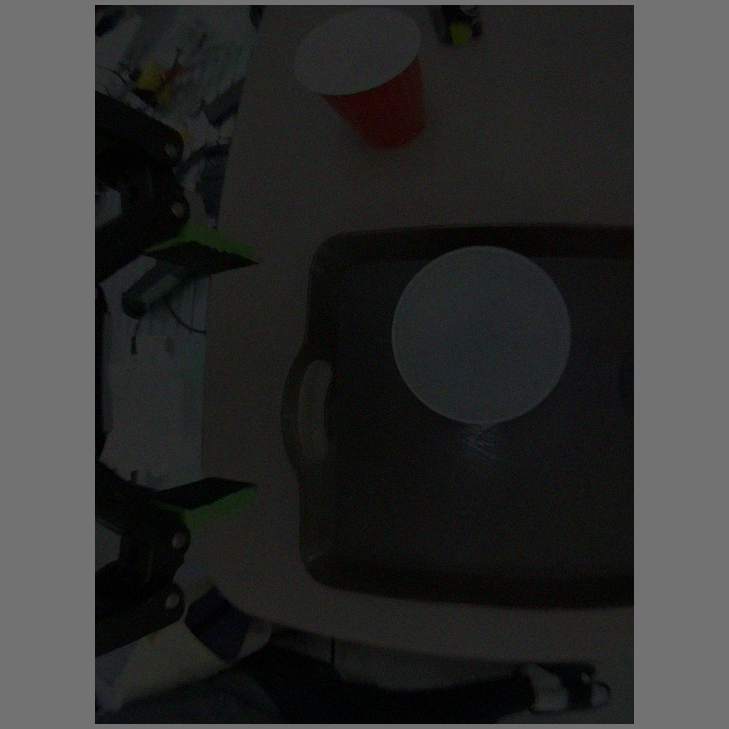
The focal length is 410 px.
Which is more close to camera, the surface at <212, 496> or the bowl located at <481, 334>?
surface at <212, 496>
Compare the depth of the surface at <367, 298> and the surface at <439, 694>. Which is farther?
surface at <439, 694>
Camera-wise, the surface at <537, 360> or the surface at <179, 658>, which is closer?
surface at <537, 360>
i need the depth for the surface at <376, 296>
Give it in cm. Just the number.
32.9
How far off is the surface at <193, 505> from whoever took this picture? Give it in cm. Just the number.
10.3
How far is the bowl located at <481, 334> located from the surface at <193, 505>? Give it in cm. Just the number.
24.6
